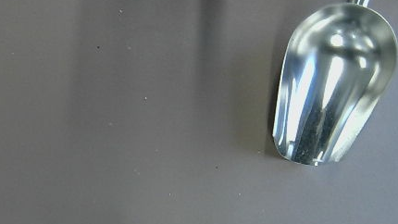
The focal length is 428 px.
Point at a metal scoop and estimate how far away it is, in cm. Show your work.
Position in the image: (334, 92)
Opposite edges: (301, 22), (393, 73)
Size in pixels = √((393 − 301)² + (73 − 22)²) = 105 px
Physical size ≈ 9.2 cm
Distance from the camera = focal length × physical size / size in pixels = 428 × 9.2 / 105 = 37.5 cm
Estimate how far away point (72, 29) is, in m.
0.429
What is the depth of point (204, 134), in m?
0.414
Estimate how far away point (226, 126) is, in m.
0.414
